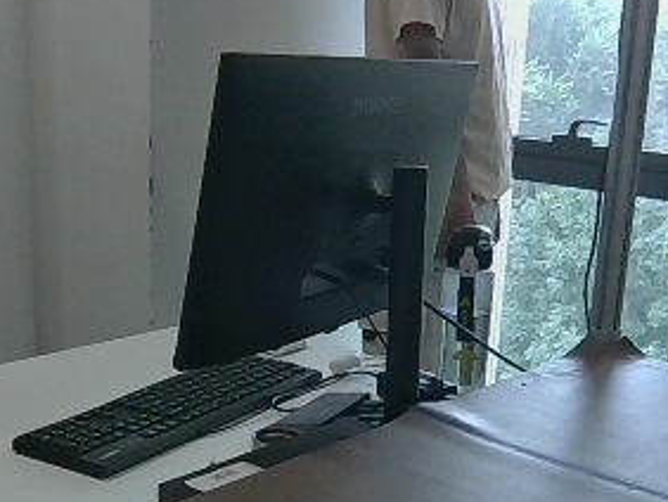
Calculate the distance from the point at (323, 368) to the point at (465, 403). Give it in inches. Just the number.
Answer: 17.4
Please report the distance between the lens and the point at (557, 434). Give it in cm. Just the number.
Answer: 108.9
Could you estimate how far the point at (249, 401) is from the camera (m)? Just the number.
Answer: 1.418
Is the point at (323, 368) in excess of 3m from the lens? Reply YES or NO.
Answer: NO.
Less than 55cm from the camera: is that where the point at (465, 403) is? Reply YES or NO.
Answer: NO.
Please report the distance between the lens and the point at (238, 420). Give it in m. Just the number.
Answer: 1.384
